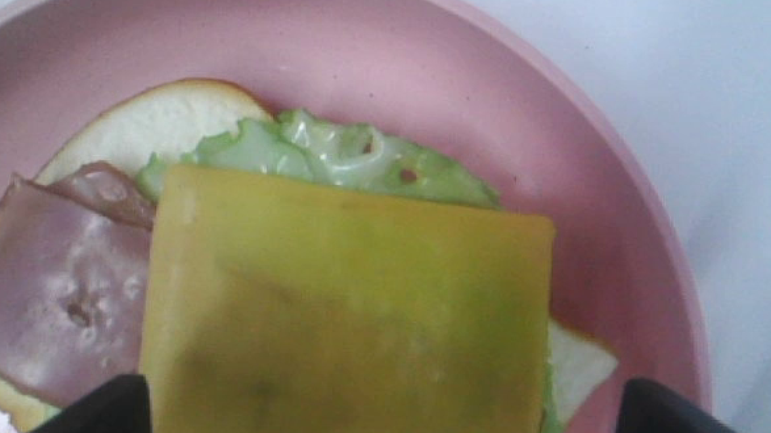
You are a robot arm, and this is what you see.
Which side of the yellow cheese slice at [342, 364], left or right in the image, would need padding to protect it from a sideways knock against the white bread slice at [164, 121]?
Left
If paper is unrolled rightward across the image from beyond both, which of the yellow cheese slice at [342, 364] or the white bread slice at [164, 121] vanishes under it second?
The yellow cheese slice
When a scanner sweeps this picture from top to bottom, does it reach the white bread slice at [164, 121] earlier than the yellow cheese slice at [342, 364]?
Yes
